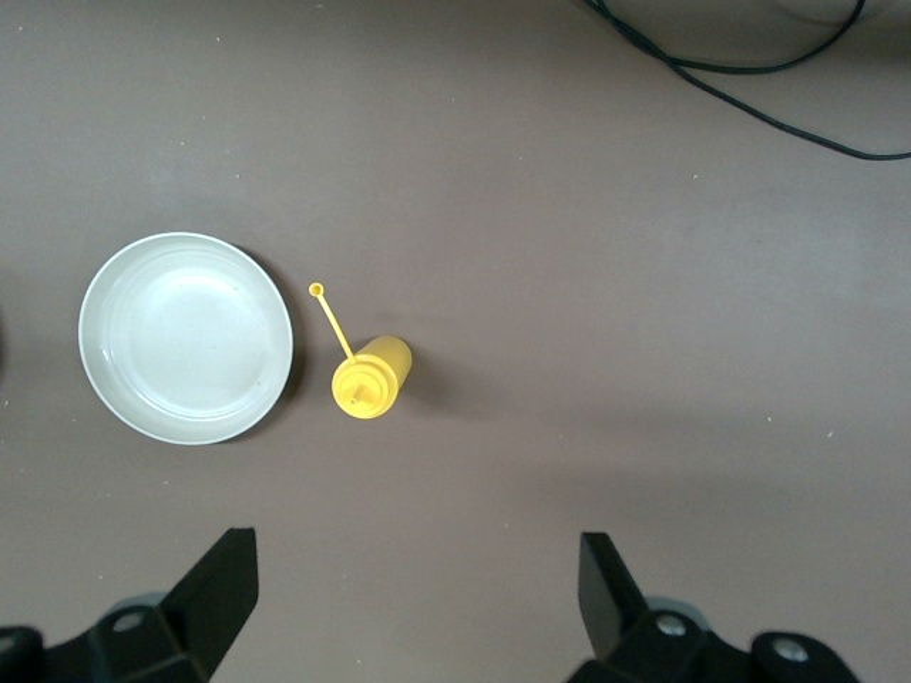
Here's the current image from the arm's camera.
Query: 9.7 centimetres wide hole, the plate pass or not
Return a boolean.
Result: False
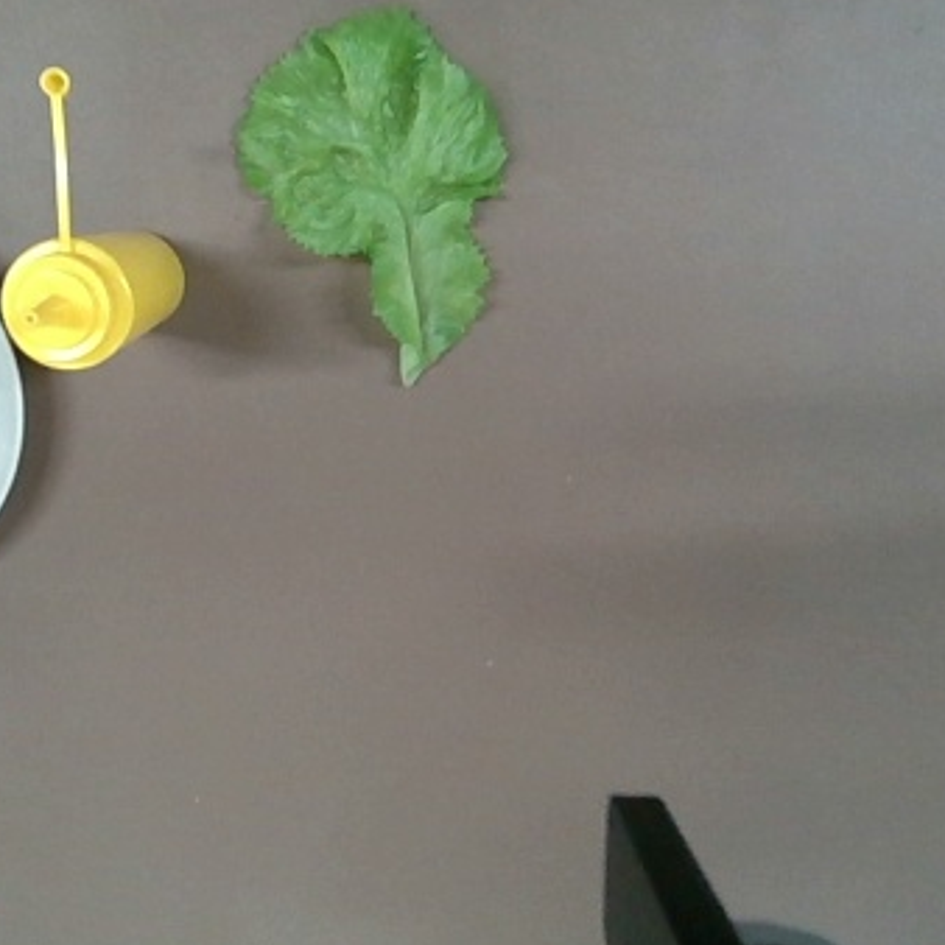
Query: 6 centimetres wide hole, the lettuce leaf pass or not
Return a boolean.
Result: False
